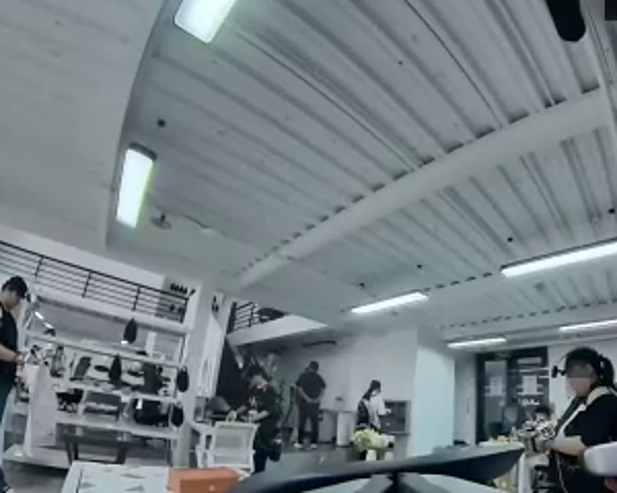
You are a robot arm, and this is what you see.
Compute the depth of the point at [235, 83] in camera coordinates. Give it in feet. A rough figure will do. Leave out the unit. 6
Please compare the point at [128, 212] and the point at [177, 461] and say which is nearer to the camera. point at [128, 212]
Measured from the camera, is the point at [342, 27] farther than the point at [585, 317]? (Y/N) N
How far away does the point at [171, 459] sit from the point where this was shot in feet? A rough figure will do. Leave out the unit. 11
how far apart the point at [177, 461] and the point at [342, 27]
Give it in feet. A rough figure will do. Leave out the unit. 14
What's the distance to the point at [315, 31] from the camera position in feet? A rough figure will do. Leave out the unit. 5
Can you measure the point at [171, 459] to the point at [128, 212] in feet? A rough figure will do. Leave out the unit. 10
